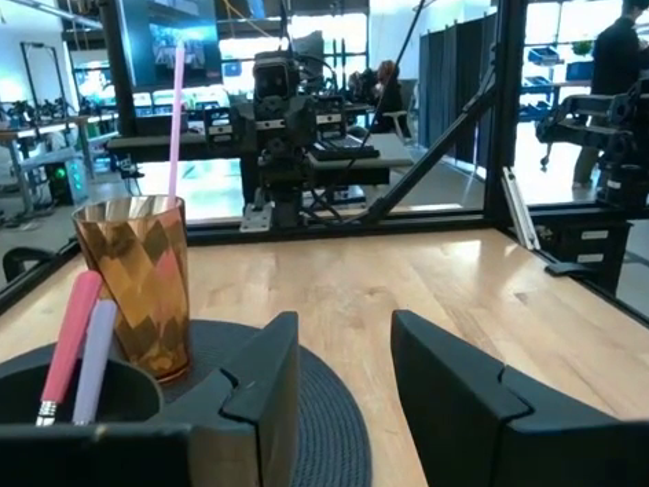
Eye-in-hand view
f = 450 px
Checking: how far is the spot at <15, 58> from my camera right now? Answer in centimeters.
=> approx. 448.5 cm
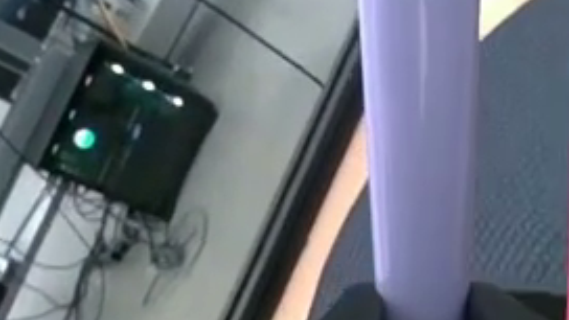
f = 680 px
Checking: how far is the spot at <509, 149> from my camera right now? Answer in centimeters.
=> approx. 28.2 cm
